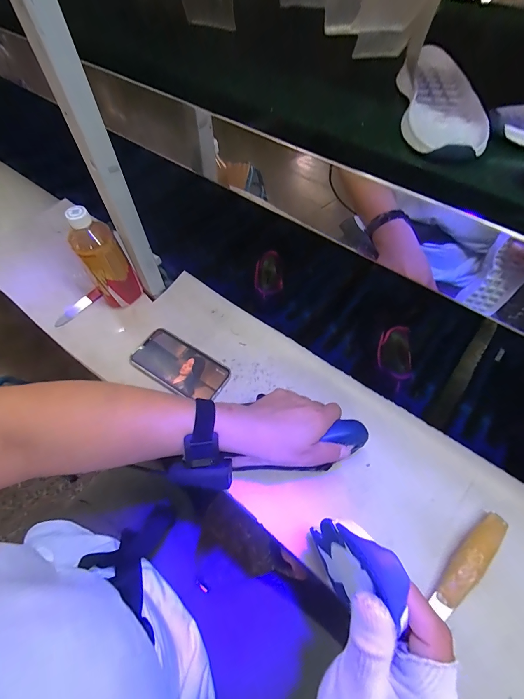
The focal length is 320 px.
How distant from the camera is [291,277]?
27.95 inches

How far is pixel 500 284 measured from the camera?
1.750 ft

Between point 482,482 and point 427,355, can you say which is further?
point 427,355

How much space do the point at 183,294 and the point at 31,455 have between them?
37.7cm

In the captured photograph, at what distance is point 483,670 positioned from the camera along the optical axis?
354 mm

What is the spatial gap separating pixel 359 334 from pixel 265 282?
0.702 ft

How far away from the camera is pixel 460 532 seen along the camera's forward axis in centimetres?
41.0

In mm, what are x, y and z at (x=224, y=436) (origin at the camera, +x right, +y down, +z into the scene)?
(-40, 94, 344)

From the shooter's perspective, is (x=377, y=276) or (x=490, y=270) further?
(x=377, y=276)

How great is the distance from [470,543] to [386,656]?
26.8 cm

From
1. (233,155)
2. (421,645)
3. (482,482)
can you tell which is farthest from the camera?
(233,155)

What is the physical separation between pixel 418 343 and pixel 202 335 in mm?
407

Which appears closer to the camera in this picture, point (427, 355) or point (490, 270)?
point (490, 270)

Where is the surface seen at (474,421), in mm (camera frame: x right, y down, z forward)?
(384, 130, 576)

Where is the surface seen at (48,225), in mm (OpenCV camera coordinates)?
(-488, -284, 731)

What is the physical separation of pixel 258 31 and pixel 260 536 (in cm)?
115.9

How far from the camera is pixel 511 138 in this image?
33.1 centimetres

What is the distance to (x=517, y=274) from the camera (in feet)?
1.74

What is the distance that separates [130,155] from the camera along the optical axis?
79.7 centimetres

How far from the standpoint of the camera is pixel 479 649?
0.36 meters

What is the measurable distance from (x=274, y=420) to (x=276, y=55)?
45.2 cm

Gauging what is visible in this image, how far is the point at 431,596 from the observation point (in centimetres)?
36.9

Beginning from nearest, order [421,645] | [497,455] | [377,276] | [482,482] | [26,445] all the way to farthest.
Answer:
[421,645], [26,445], [482,482], [497,455], [377,276]
